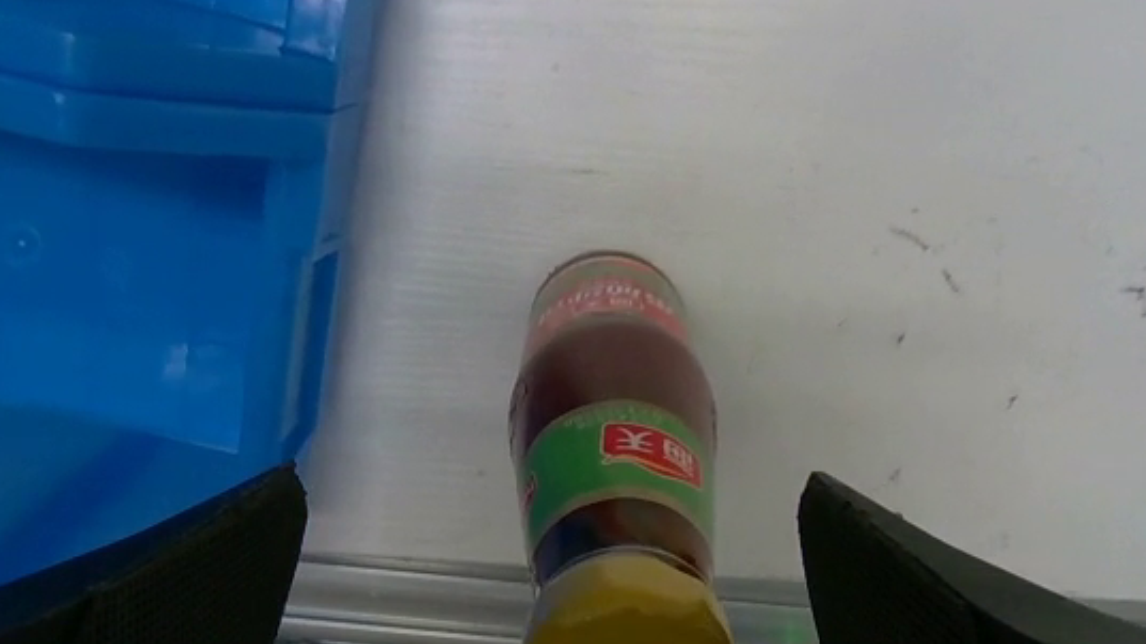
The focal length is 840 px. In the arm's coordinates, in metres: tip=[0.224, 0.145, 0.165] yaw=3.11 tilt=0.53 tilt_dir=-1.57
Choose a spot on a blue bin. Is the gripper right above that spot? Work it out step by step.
Blue bin: at (137, 54)
Spot straight below the gripper: (553, 466)
Offset right in the image ≈ -0.090 m
Offset up in the image ≈ 0.074 m
Image right, in the arm's axes = (cos(yaw), sin(yaw)) = (cos(3.11), sin(3.11)) = (-1.000, 0.032)
Image up, in the arm's axes = (-sin(yaw), cos(yaw)) = (-0.032, -1.000)
Move = offset right × image right + offset up × image up = -0.090 × (-1.000, 0.032) + 0.074 × (-0.032, -1.000) = (0.088, -0.077) m
Target = tip + move = (0.224, 0.145) + (0.088, -0.077) = (0.312, 0.068) m
Distance to move = √(0.088² + (-0.077)²) = 0.117 m
Lined up (within 0.02 m)? 0.117 ≥ 0.02, so no
